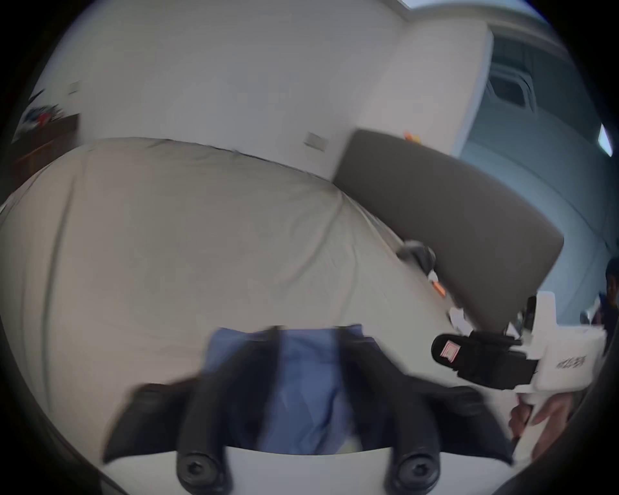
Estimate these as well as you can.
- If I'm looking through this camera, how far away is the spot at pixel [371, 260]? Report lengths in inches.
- 22.2 in
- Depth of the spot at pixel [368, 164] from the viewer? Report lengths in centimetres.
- 108.3 cm
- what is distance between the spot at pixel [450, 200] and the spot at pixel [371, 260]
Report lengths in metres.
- 0.478 m
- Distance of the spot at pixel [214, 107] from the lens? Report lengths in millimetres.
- 845 mm
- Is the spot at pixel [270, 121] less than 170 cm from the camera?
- Yes
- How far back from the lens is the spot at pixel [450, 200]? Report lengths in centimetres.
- 61.8 cm
